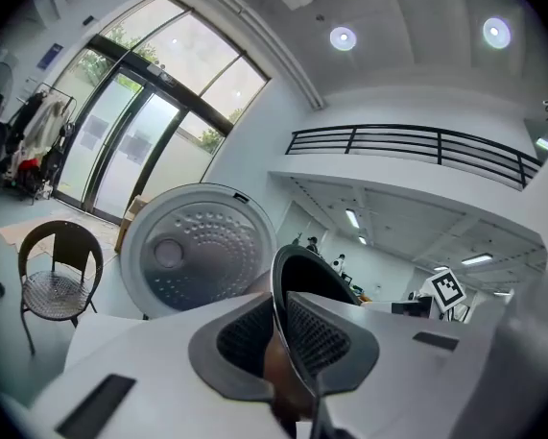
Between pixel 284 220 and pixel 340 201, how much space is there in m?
1.91

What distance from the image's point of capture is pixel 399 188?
1.72m

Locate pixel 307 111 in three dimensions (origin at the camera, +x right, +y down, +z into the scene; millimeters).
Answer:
(1107, -3665, 4259)

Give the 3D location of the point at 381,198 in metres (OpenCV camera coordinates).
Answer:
(2.345, -0.471, 2.741)

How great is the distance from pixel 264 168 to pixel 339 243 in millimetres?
5795

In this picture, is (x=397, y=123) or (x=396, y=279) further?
(x=396, y=279)

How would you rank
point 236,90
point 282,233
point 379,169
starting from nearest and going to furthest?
1. point 379,169
2. point 236,90
3. point 282,233

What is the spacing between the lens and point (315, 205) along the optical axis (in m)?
5.83

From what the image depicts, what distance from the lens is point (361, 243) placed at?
670.5cm

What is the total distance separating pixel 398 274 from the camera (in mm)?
5194

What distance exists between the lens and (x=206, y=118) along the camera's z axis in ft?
9.12

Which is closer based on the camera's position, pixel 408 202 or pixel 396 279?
pixel 408 202

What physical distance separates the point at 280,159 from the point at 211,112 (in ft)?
6.70

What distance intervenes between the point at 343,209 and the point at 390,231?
1.74 meters

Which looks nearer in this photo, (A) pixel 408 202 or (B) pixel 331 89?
(A) pixel 408 202

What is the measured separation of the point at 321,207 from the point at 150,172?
5797mm

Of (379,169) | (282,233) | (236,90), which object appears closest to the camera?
(379,169)

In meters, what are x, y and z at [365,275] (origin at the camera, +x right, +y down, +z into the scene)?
(4.397, 2.708, 6.106)

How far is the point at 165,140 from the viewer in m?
2.42

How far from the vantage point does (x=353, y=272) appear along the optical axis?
6.47m

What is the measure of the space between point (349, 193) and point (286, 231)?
253.0 centimetres

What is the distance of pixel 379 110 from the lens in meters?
2.53

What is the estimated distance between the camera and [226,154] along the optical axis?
3.10 metres
